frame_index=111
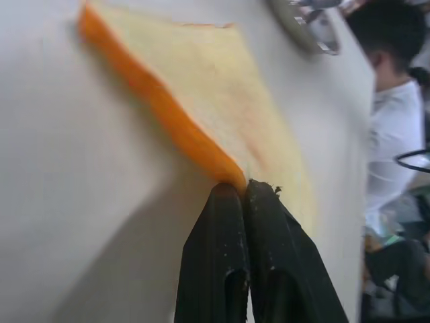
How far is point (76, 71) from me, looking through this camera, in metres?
0.101 m
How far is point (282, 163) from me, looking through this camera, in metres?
0.146 m
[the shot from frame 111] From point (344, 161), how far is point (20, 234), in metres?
0.276 m
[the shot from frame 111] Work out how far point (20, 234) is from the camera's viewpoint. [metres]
0.078 m
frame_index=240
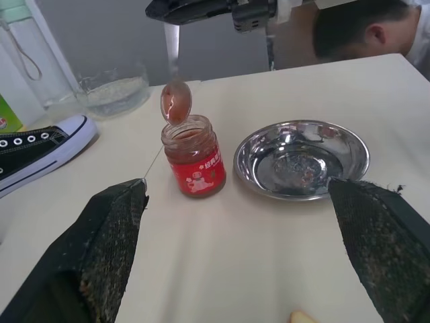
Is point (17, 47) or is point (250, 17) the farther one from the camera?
point (17, 47)
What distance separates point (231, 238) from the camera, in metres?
0.255 m
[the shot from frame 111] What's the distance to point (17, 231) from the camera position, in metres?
0.078 m
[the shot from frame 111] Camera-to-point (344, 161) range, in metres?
0.273 m
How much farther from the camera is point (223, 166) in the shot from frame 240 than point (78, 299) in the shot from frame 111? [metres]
0.230 m
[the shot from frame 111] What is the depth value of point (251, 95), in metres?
0.155 m
